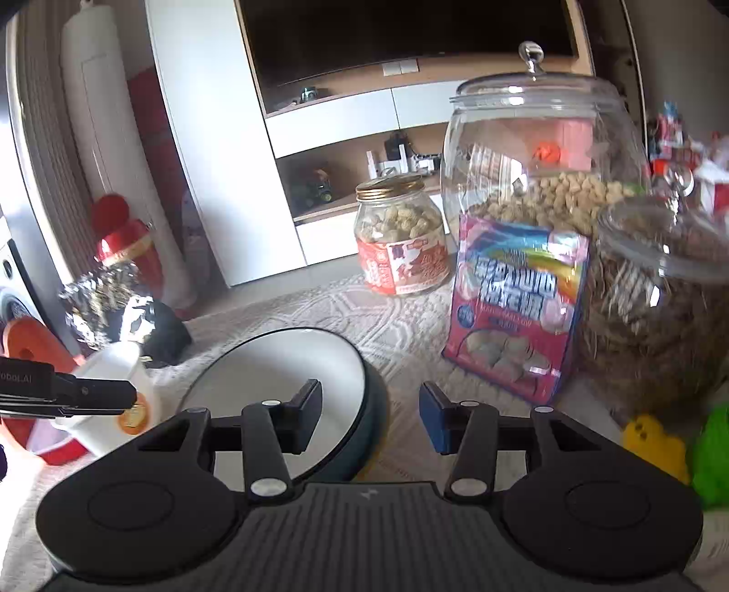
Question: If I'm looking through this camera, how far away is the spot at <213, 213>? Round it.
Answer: 1.5 m

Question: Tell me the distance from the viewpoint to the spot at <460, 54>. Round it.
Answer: 1.3 m

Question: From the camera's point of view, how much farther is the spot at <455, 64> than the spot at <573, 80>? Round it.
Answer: 1.1 m

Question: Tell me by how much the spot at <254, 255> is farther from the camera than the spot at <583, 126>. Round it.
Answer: 1.4 m

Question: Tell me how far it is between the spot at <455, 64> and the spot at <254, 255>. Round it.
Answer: 1.4 m

